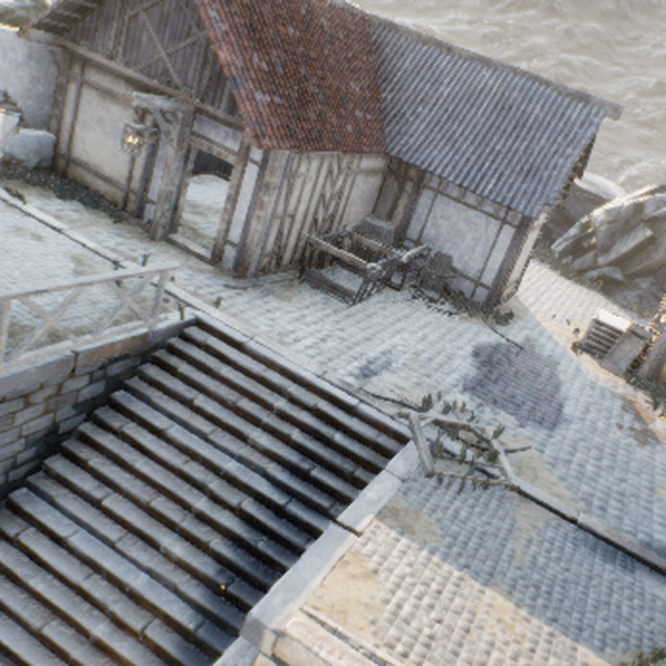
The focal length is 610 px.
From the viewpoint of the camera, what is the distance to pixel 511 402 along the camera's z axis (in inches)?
466

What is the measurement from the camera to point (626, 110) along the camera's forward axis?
67.6 m

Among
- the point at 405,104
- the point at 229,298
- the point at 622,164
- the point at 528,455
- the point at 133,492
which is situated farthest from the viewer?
the point at 622,164

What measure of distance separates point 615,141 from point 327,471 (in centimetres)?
6212

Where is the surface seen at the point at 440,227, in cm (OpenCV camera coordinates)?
(296, -288, 1622)

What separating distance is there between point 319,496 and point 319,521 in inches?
14.6

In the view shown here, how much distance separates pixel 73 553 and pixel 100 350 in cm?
279

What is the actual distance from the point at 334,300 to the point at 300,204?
2.22 meters

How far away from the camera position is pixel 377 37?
17014 mm

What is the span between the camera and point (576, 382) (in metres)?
13.7

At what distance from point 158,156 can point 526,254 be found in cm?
1007

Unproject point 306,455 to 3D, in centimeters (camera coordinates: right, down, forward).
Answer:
(-34, 187, 981)

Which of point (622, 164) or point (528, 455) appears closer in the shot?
point (528, 455)

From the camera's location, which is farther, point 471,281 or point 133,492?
point 471,281

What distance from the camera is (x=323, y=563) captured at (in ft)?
23.1

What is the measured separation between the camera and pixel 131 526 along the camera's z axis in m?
9.37

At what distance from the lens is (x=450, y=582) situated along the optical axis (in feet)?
23.9

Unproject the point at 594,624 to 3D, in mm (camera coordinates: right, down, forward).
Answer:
(3187, 3529, 7246)

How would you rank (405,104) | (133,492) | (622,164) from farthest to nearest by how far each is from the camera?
(622,164) > (405,104) > (133,492)

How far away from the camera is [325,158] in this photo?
13350 millimetres

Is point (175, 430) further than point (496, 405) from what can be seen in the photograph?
No

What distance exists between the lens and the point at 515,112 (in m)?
15.2

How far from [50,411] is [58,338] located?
40.9 inches
